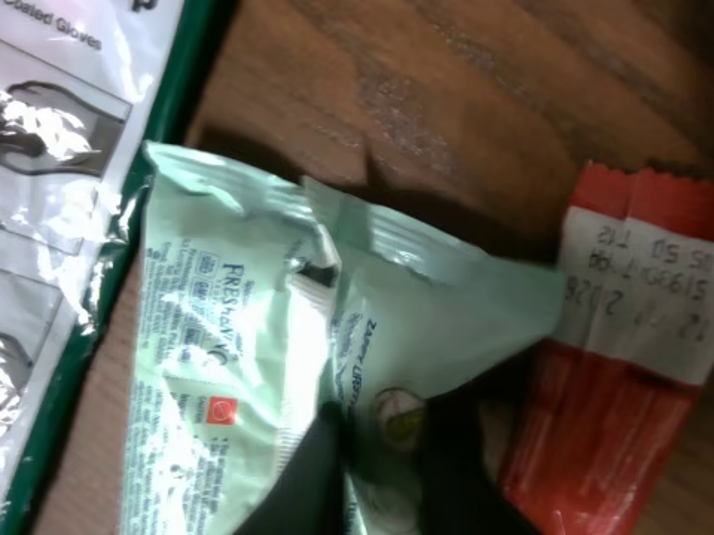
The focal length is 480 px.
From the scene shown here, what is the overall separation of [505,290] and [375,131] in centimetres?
4.2

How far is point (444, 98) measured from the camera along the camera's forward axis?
3.79 inches

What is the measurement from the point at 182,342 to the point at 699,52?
11.1cm

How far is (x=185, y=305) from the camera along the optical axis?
0.094 m

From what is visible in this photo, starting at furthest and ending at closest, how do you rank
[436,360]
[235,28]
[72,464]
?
[72,464]
[235,28]
[436,360]

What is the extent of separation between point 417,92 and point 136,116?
0.060m

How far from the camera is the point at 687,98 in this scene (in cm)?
8.7

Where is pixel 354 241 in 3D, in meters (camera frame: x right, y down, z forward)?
(0.000, -0.005, 0.090)

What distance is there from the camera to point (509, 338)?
3.28 inches

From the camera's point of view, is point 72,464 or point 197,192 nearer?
point 197,192

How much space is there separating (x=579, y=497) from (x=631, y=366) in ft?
0.088

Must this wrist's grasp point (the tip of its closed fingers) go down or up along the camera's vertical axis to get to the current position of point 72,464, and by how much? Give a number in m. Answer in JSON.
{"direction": "down", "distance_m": 0.019}

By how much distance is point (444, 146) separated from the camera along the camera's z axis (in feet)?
0.321

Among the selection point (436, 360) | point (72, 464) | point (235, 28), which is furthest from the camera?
point (72, 464)

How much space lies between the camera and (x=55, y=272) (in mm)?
113

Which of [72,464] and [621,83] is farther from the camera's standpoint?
[72,464]

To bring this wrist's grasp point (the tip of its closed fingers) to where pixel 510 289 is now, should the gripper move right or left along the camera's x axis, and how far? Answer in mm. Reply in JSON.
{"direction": "right", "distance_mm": 25}

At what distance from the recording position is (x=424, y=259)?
0.089 m

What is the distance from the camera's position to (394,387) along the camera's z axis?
0.271ft

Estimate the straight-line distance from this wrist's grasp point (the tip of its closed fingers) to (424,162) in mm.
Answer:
57

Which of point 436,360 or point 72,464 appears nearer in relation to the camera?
point 436,360

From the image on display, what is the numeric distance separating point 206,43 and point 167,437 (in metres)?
0.082

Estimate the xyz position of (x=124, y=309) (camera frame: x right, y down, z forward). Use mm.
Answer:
(-58, 11, 121)

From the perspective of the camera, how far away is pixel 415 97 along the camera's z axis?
9.7 cm

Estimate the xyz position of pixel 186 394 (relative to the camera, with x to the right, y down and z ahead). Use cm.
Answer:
(-3.3, 2.5, 9.5)

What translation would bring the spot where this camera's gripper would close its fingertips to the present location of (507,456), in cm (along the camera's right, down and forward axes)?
(2.8, 0.4, 0.2)
